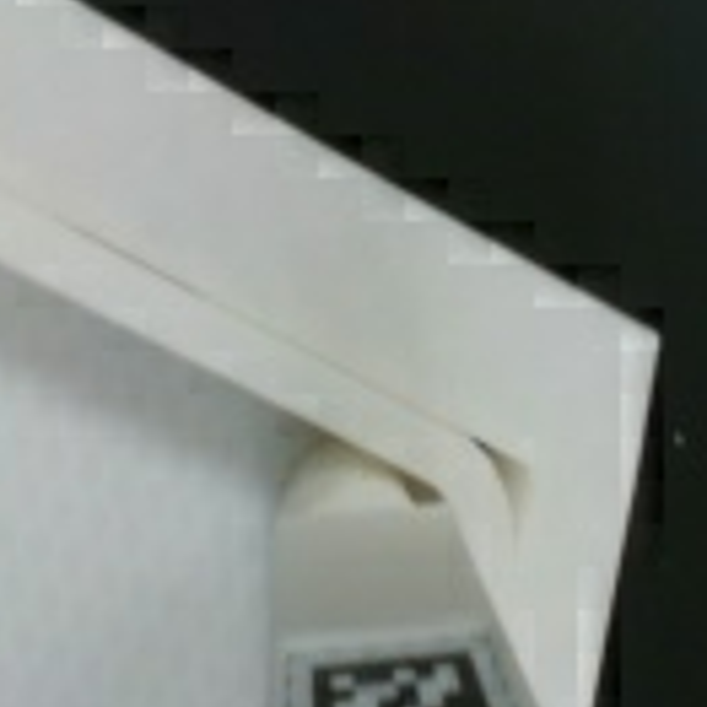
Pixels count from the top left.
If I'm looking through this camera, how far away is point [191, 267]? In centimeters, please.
15.0
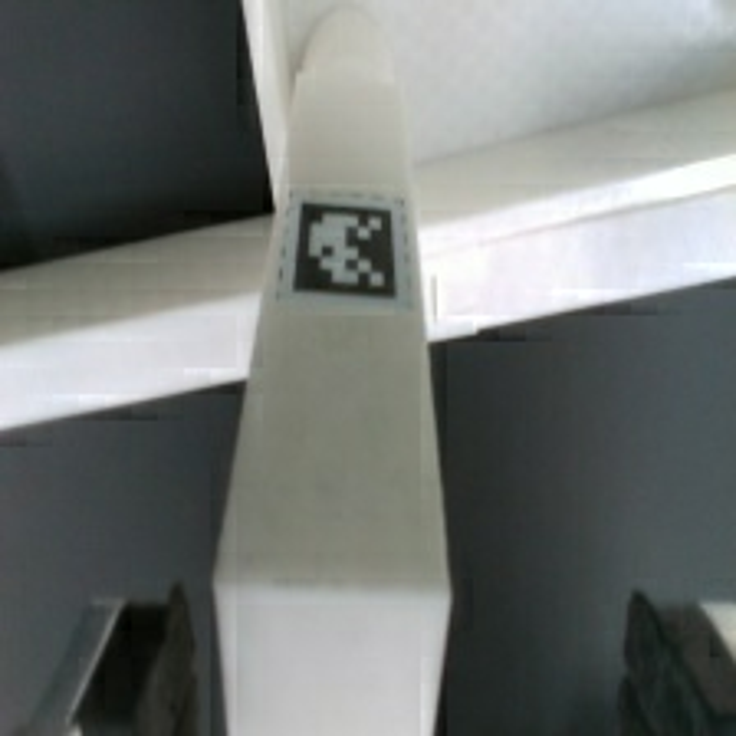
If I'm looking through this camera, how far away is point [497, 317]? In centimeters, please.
18.8
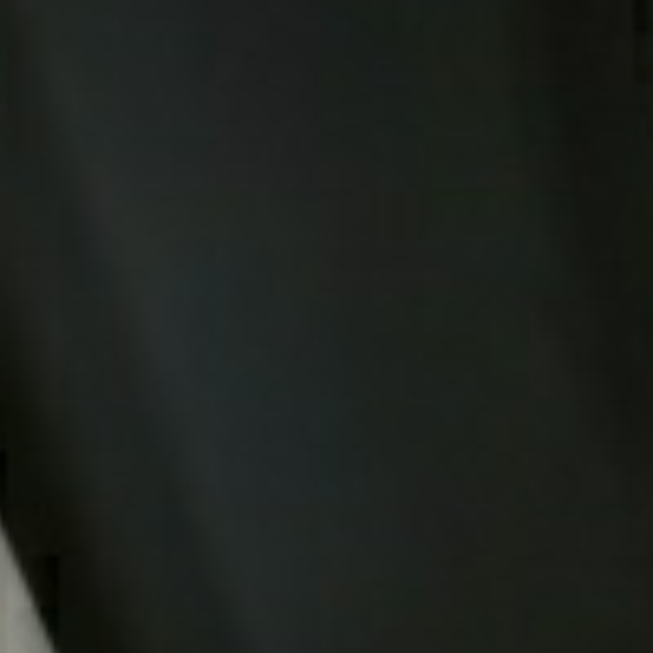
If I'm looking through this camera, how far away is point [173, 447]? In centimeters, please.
19.1
